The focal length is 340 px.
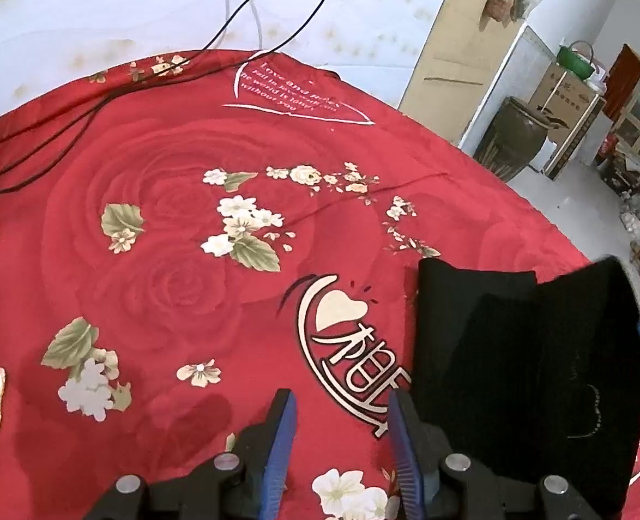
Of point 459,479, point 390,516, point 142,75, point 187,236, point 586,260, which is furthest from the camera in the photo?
point 586,260

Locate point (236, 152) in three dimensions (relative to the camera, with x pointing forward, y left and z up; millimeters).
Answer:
(314, 83, 108)

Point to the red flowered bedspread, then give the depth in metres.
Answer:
[170, 273], 0.212 metres

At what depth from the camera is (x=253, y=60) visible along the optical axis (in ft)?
1.434

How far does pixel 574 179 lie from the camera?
2.569 meters

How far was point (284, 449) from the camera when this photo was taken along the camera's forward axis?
0.089 metres

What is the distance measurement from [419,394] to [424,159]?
0.307m

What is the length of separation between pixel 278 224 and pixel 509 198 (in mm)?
351

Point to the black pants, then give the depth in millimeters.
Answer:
[519,372], 195 millimeters

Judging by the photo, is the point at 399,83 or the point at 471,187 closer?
the point at 471,187

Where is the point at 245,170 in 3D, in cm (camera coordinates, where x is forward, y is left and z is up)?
(29.9, 6.9, 8.4)

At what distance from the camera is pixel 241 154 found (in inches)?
12.35

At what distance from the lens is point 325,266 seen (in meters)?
0.246

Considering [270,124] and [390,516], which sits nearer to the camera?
[390,516]

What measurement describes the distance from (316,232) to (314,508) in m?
0.196

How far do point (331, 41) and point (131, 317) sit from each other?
2.019 feet

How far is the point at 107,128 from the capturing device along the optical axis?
0.964 feet

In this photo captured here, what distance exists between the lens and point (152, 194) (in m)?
0.255

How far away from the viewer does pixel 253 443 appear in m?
0.082
